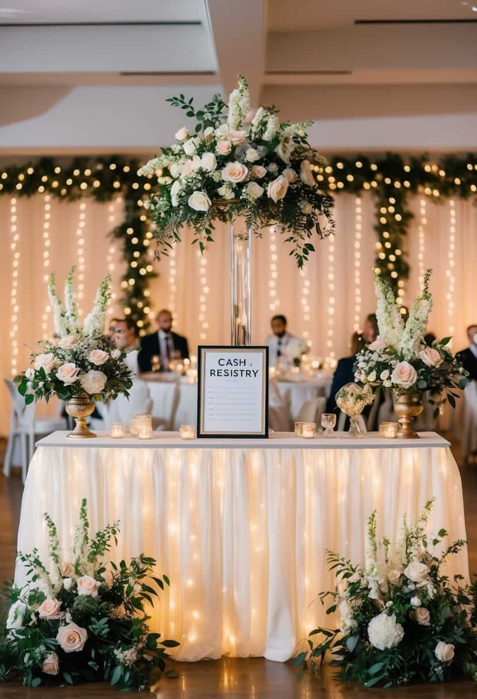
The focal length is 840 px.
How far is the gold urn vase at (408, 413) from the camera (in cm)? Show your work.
Opposite edges: (408, 393), (408, 438)
Physical span ≈ 21.2 cm
Apparent span = 438 − 393 = 45 px
Depth = focal length × physical span ÷ apparent span = 840 × 21.2 ÷ 45 = 395.7 cm
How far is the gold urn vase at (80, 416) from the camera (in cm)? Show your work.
Opposite edges: (82, 394), (84, 438)
Physical span ≈ 20.6 cm
Apparent span = √((84 − 82)² + (438 − 394)²) = 44 px
Depth = focal length × physical span ÷ apparent span = 840 × 20.6 ÷ 44 = 393.3 cm
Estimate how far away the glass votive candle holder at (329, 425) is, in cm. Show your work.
Opposite edges: (328, 413), (328, 435)
Physical span ≈ 10.6 cm
Apparent span = 435 − 413 = 22 px
Depth = focal length × physical span ÷ apparent span = 840 × 10.6 ÷ 22 = 404.7 cm
